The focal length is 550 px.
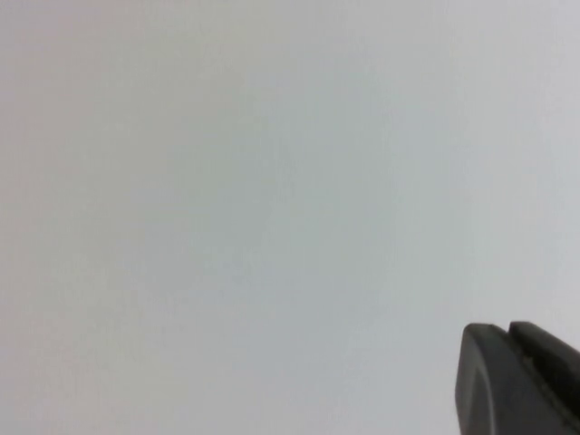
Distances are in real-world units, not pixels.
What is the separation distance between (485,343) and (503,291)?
0.334m

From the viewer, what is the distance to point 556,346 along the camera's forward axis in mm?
98

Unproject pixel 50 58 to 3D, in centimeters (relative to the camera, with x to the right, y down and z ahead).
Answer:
(-16.6, -11.7, 38.8)

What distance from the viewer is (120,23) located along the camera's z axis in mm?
384

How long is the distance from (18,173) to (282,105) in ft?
0.647

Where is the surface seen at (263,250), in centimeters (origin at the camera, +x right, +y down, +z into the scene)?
(-1.7, 1.9, 40.6)

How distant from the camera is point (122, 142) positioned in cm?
39.6

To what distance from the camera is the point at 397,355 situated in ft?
1.366

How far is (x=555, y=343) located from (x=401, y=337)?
324 millimetres

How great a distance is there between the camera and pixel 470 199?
399mm

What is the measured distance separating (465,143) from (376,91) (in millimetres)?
74

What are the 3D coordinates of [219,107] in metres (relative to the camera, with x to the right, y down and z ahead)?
(-0.048, -0.084, 0.392)

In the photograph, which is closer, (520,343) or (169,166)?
(520,343)

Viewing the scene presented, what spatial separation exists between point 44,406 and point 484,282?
1.141ft

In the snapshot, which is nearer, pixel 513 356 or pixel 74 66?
pixel 513 356

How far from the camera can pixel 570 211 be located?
15.73 inches

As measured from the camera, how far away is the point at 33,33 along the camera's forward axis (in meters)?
0.386

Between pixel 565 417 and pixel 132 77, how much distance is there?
370mm

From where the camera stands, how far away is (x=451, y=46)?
0.383 metres

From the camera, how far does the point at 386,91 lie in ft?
1.274

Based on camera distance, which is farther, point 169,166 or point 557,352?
point 169,166
